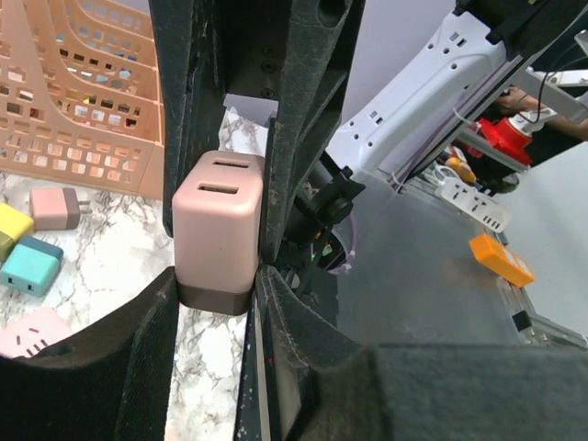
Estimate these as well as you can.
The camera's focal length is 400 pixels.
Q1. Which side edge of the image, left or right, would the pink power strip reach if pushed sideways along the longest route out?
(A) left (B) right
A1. B

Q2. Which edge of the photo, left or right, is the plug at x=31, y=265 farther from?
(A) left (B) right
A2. B

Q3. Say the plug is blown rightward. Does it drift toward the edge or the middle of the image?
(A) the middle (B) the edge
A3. A

